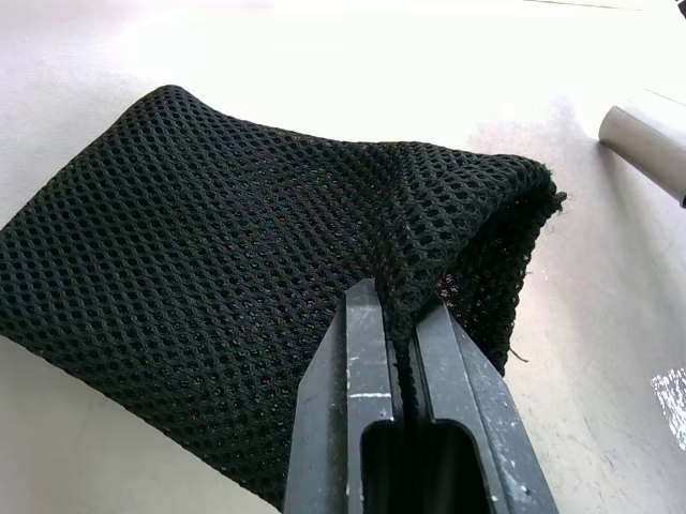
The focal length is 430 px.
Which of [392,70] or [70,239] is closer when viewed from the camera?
[70,239]

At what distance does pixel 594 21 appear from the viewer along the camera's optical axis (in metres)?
0.373

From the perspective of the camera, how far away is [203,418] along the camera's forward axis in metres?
0.088

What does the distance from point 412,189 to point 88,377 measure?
8.4 cm

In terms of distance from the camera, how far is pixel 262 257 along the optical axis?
0.358ft

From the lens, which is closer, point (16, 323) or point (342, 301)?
point (342, 301)

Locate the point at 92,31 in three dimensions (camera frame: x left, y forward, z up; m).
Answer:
(0.097, 0.162, 0.089)

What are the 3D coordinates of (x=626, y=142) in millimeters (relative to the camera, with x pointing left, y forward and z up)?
(-202, 298, 84)

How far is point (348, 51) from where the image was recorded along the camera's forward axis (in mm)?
224

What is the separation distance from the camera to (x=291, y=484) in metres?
0.050

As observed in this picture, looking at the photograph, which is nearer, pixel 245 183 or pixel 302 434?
pixel 302 434

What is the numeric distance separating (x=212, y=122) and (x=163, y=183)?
1.11 inches

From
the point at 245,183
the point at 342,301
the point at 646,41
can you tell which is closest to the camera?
the point at 342,301

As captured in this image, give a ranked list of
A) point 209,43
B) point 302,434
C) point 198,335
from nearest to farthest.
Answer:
point 302,434 < point 198,335 < point 209,43

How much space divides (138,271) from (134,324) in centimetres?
1.5

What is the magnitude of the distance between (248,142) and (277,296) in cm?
5.2

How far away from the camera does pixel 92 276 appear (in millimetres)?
105

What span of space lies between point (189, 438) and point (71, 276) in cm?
5.2

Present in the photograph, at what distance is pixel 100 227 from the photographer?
0.364ft

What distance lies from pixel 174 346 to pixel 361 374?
0.178 feet

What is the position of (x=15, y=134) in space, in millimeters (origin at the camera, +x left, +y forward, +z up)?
(110, 140, 42)

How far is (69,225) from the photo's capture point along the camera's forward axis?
112mm

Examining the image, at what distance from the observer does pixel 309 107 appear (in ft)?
0.657
